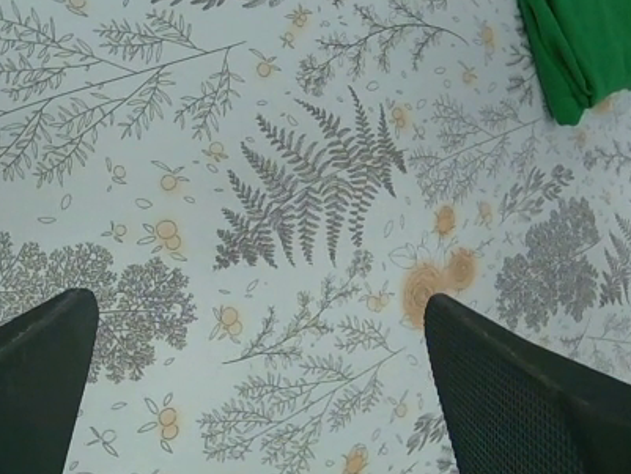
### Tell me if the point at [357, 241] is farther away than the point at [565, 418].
yep

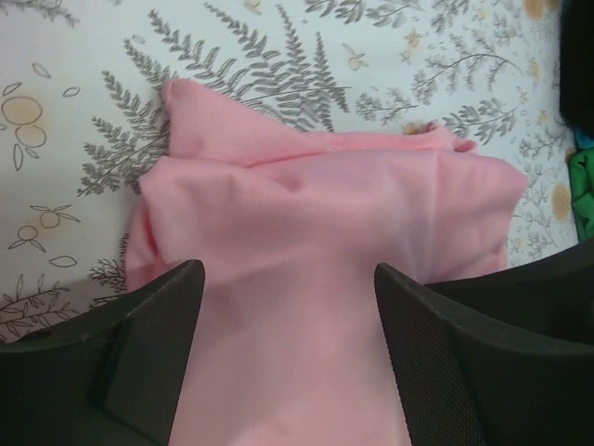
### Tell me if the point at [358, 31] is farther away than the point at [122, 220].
yep

